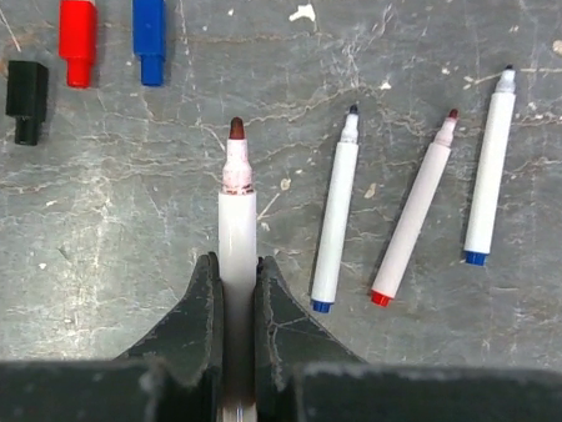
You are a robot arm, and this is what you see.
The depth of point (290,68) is 20.8 cm.
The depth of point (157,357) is 7.4 cm.
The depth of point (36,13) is 20.0 cm.
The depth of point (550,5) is 21.5 cm.
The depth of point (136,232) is 20.5 cm.
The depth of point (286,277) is 21.0 cm.
